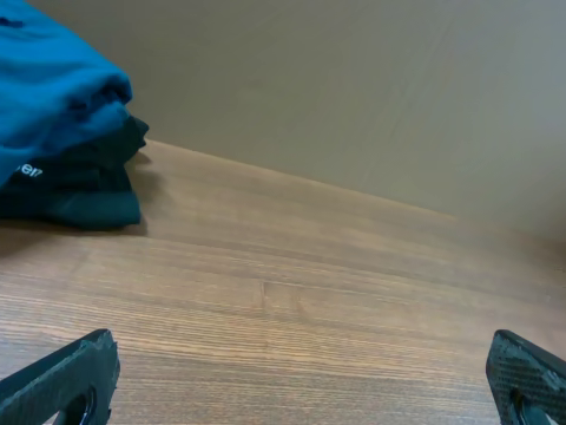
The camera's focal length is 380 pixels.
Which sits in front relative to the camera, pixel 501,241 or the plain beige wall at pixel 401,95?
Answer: the plain beige wall at pixel 401,95
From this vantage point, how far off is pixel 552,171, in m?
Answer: 0.687 m
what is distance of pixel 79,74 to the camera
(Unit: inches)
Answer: 14.3 in
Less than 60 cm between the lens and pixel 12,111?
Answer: yes
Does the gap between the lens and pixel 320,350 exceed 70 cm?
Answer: no
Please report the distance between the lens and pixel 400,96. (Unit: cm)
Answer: 58.6 cm
